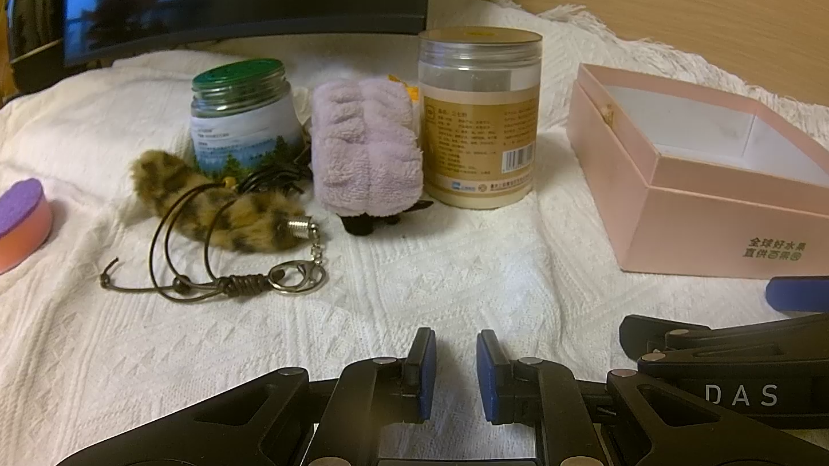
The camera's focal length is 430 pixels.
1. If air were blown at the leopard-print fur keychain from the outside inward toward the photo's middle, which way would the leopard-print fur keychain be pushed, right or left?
right
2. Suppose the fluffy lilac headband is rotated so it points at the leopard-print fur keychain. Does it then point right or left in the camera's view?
left
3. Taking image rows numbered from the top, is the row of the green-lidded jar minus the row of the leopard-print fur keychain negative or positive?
negative
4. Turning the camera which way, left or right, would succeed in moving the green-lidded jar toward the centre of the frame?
left
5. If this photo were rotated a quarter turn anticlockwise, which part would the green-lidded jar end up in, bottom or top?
bottom
